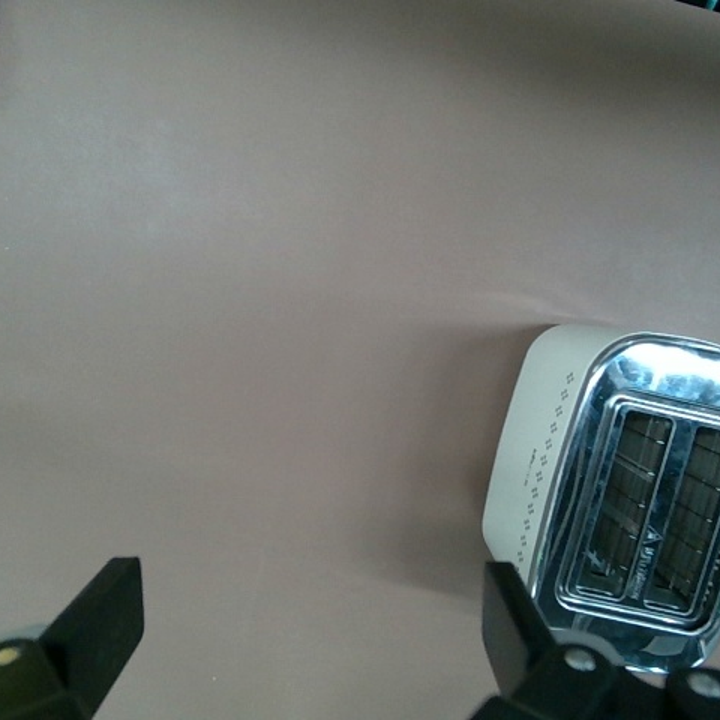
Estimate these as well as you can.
Figure out whether the toaster lies left or right of the hand. Reply in plain English. -> Should be right.
What's the distance from my viewpoint to the toaster? [inches] Reply in plain English. -> 16.7 inches or so.
